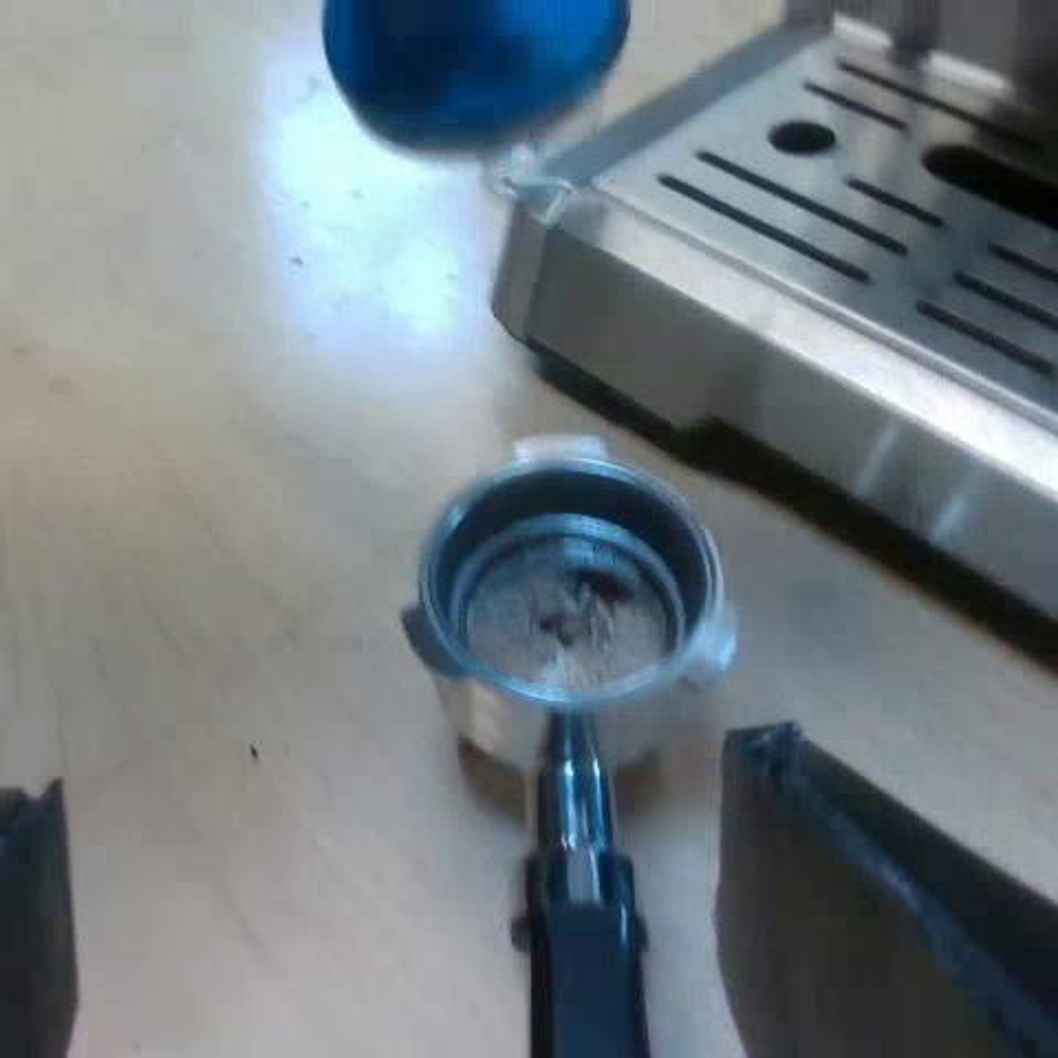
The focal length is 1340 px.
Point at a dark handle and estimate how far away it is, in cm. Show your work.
Position in the image: (585, 946)
Endpoints: (533, 961), (641, 957)
Size in the image = √((641 − 533)² + (961 − 957)²) = 108 px
Real size ≈ 2.0 cm
Depth = focal length × real size / size in the image = 1340 × 2.0 / 108 = 24.8 cm
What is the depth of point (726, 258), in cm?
34.3
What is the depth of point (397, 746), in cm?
32.0
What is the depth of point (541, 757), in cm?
26.9
